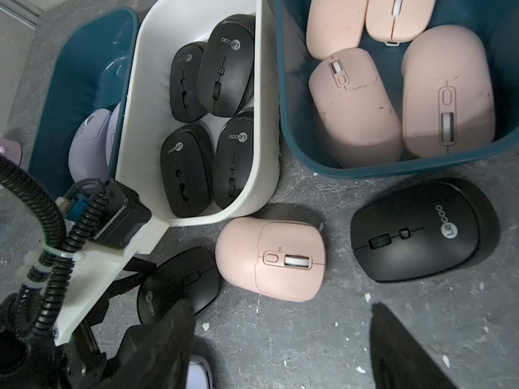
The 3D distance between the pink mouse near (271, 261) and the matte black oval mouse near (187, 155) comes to 13.7 centimeters.
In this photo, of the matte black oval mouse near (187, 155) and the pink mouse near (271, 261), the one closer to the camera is the pink mouse.
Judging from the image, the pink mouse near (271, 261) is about 9.6 centimeters long.
